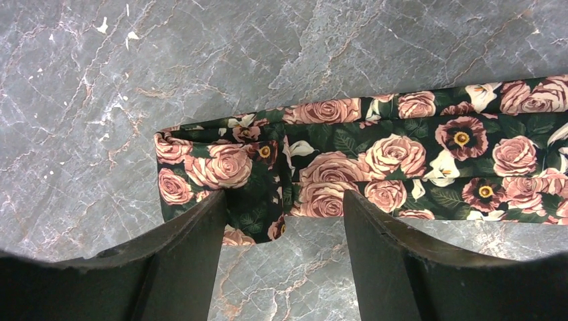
- Range to the point at column 276, row 18, in cm? A rough figure will do. Format: JSON
- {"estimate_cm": 17}
- How far is the point at column 478, row 194 from me, looking through this camera, in cm? A rough figure will do. Format: JSON
- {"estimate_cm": 15}
- From where this photo was taken, how far away is the point at column 130, row 124, in cm? A rough figure will do. Format: JSON
- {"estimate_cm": 20}
- Estimate how far the point at column 276, row 18 lies from the point at column 157, row 126 in the physical scene. Report lengths in cm. A rough figure will do. Format: JSON
- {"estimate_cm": 10}
- Does the point at column 334, row 60 appear deeper in the image than the point at column 157, row 126? Format: JSON
- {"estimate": false}
- Who is nearer to the camera, the point at column 339, row 92 or the point at column 57, row 61? Format: JSON
- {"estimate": "point at column 339, row 92"}
- Distance between the point at column 478, row 194 and the point at column 339, row 92 please
Report lengths in cm. A rough figure will do. Format: JSON
- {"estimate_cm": 9}
